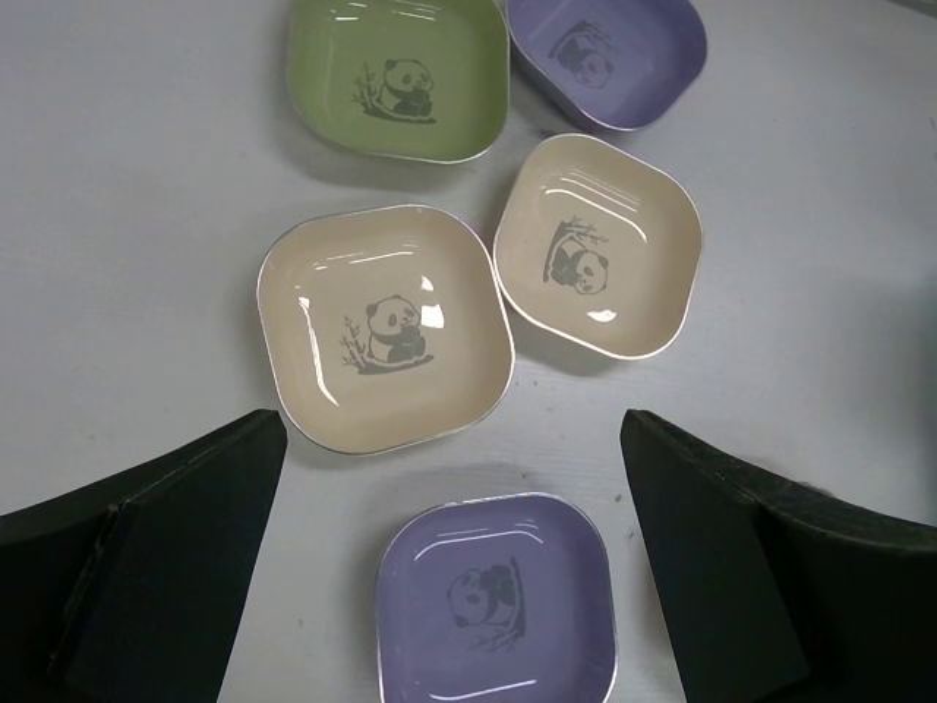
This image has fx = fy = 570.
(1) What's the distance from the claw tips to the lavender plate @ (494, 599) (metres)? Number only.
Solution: 0.251
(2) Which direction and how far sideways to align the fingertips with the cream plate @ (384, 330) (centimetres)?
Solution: 5.1 left
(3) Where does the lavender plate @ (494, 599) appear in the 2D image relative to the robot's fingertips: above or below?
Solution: Below.
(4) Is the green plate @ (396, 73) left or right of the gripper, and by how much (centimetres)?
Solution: 4.7 left
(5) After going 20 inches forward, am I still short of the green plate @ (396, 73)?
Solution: Nope.
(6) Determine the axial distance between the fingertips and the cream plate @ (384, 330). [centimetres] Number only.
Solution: 16.7
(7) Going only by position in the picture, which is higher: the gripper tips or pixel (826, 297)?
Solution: Pixel (826, 297).
